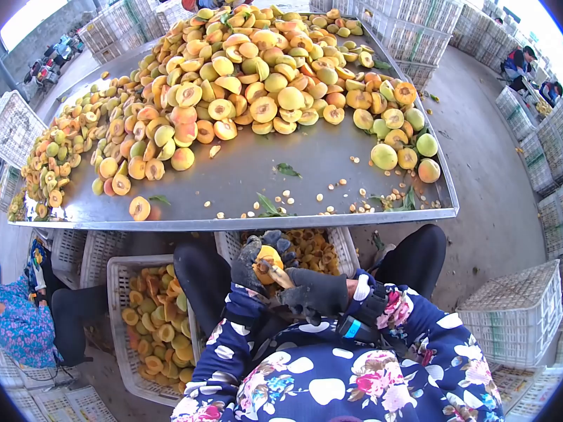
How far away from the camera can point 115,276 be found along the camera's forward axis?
571 millimetres

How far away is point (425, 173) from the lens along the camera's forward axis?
44.9 cm

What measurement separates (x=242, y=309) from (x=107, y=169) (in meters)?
0.556

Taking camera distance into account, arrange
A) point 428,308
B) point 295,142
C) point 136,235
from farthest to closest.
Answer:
point 136,235, point 295,142, point 428,308

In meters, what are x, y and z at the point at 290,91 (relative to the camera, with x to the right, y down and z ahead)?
(0.023, -0.299, 0.483)

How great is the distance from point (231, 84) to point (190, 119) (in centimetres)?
13.3

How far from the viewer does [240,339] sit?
307 mm

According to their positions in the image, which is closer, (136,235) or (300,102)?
(300,102)

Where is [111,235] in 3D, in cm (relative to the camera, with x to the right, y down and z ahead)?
(-76.4, 11.3, 75.0)

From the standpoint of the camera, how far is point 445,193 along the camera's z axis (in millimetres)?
438

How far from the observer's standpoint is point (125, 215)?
48.5cm

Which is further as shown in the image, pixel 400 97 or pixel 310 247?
pixel 310 247

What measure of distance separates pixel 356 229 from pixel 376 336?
604 mm

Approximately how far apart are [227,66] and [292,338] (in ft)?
2.058

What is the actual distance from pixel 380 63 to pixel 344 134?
1.323 ft

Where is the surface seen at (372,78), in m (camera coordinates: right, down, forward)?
(0.281, -0.409, 0.535)

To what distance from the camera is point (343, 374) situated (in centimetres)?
21.2

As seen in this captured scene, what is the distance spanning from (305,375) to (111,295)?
0.684 metres

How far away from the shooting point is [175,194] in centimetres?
50.1

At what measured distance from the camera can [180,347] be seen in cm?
51.1

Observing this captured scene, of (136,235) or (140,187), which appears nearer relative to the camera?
(140,187)

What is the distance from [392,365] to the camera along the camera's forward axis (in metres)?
0.195

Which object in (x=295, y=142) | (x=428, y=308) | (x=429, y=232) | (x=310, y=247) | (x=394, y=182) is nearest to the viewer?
(x=428, y=308)
